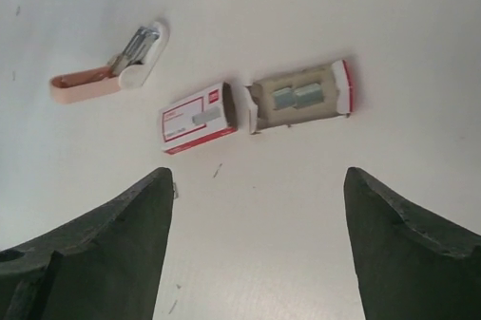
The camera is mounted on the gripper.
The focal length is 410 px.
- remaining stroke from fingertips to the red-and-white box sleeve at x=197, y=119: 12 cm
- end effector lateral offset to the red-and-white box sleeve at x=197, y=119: left: 5 cm
